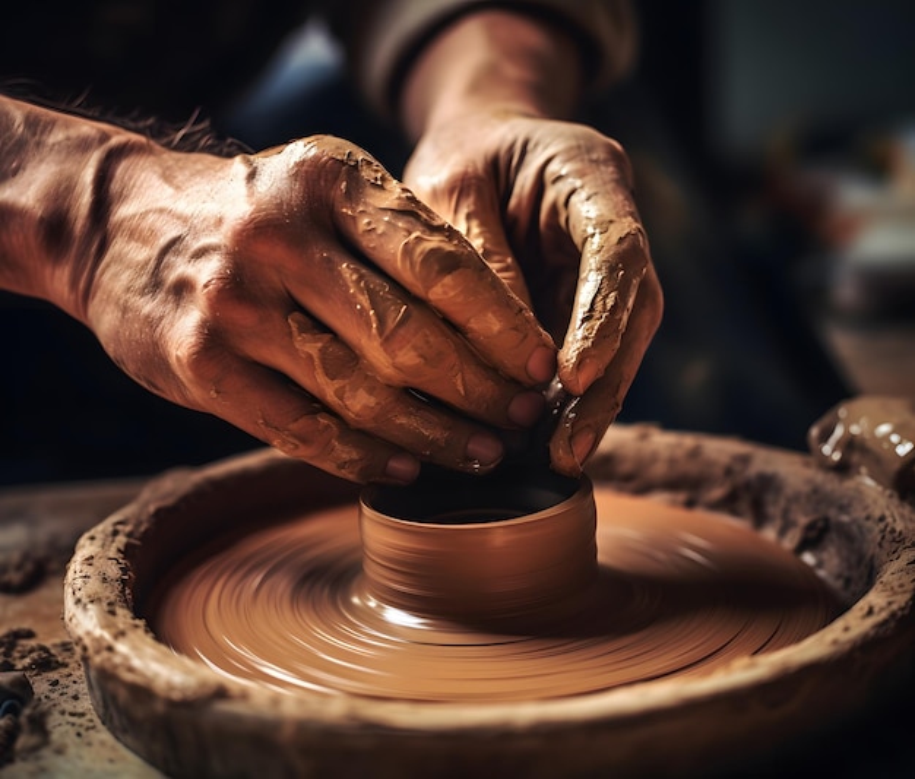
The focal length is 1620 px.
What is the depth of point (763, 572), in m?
0.643
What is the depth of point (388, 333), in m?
0.561
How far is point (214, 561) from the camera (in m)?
0.678
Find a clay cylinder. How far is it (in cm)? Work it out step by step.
Location: (480, 547)
Endpoints: (363, 550), (594, 544)
Span in the image = sqrt((594 - 363)^2 + (550 - 544)^2) = 231 px
Physical span: about 8.5 cm
Depth = focal length * physical span / span in the image = 1620 * 8.5 / 231 = 59.6 cm
